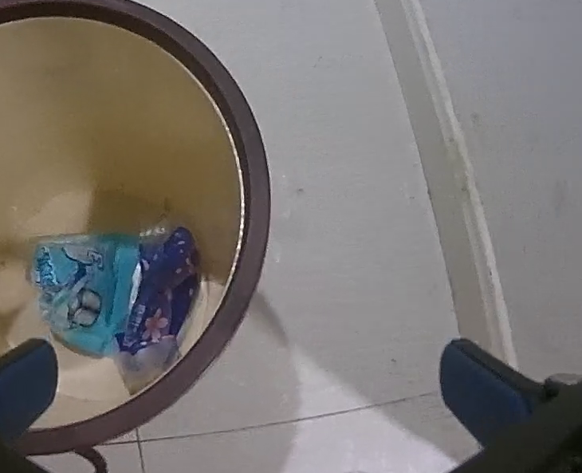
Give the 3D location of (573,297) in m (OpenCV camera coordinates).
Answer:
(0.200, 0.045, 0.387)

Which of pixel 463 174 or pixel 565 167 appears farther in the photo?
pixel 463 174

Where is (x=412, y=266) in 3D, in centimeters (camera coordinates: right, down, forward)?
(11.5, 2.8, 55.3)

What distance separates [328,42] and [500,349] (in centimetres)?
35.6

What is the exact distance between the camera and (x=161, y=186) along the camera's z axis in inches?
17.70

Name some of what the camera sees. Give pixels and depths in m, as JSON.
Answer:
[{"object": "light blue wrapper", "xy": [80, 287], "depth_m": 0.454}, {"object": "dark blue wrapper", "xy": [165, 292], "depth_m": 0.464}, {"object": "skirting board", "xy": [400, 4], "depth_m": 0.577}]

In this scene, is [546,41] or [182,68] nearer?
[182,68]

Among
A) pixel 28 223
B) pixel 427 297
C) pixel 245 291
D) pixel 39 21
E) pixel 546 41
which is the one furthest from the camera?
pixel 427 297

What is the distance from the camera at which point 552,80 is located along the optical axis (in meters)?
0.377

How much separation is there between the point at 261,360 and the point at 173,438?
0.102m

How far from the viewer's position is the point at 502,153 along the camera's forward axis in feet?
1.503

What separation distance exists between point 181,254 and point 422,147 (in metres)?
0.264

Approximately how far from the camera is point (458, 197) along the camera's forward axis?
52.1cm

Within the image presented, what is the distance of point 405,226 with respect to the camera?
563 mm

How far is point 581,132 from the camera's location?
357mm

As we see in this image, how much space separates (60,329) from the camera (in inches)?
17.84

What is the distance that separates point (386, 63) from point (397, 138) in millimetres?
89

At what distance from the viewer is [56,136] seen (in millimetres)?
398
